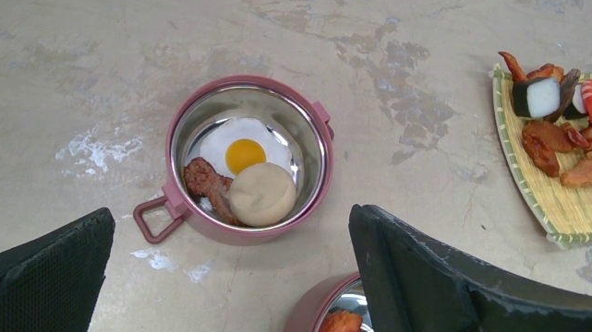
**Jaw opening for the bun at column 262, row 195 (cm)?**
5.7 cm.

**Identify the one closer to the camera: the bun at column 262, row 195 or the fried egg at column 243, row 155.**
The bun.

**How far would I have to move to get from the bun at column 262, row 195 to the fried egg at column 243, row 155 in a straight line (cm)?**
6.6 cm.

